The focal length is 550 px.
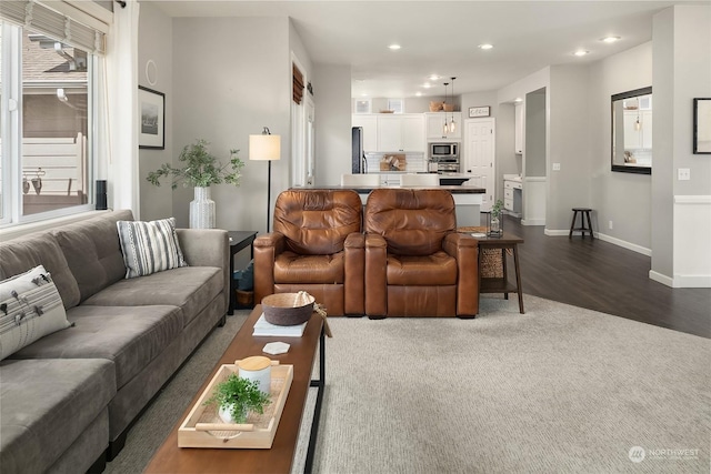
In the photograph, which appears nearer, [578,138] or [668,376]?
[668,376]

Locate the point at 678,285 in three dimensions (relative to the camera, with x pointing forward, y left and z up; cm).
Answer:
(538, -315, -48)

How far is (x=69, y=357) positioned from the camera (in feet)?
7.19

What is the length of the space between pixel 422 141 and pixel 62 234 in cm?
1030

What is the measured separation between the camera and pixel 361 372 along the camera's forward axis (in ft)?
10.5

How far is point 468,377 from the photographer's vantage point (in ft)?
10.2

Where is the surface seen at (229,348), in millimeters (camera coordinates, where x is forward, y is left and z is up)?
(2328, 533, -469)

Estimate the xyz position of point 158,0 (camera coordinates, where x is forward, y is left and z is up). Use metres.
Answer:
(4.97, 1.78, 2.13)

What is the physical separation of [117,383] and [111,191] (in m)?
2.63

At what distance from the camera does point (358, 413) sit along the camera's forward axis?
2.65 metres

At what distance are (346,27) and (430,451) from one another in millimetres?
5075

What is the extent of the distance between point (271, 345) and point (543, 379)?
166cm

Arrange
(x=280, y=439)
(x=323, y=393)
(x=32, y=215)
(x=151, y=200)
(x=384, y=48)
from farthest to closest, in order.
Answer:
1. (x=384, y=48)
2. (x=151, y=200)
3. (x=32, y=215)
4. (x=323, y=393)
5. (x=280, y=439)

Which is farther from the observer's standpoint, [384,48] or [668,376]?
[384,48]

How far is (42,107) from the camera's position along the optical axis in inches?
147

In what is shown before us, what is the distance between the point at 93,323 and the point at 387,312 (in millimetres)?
2310

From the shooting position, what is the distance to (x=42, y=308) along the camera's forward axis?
2.34 m

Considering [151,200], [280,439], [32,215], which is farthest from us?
[151,200]

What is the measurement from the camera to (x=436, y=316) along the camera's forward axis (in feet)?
14.3

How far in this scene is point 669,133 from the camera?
17.6ft

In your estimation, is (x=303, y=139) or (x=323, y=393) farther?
(x=303, y=139)

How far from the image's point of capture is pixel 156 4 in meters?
5.10

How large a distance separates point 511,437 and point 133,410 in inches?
64.8
